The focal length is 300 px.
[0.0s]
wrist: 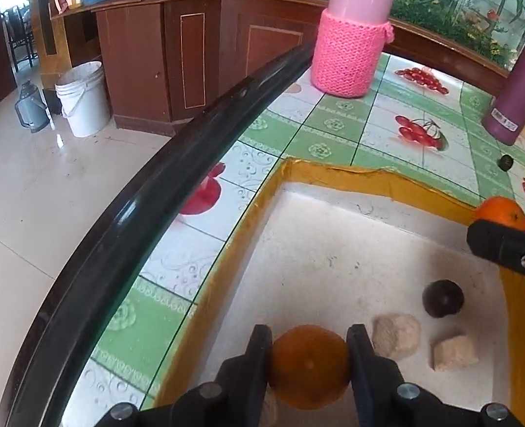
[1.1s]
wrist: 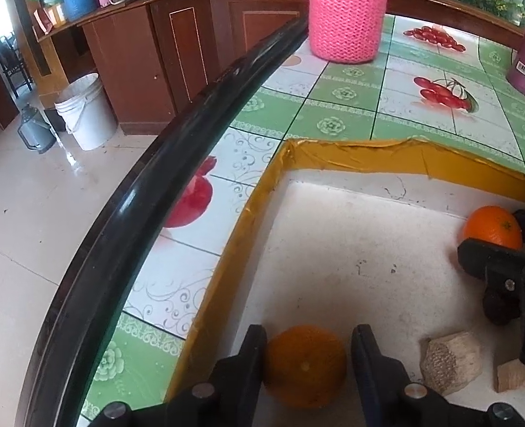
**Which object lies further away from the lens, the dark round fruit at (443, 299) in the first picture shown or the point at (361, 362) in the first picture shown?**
The dark round fruit at (443, 299) in the first picture shown sits farther back.

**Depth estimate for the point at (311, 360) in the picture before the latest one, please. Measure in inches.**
The depth is 3.5 in.

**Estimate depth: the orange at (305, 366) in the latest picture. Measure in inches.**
Roughly 3.5 in from the viewpoint.

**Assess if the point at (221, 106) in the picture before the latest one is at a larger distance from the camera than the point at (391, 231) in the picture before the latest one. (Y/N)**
Y

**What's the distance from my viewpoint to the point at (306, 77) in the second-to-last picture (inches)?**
It's roughly 14.2 in from the lens.

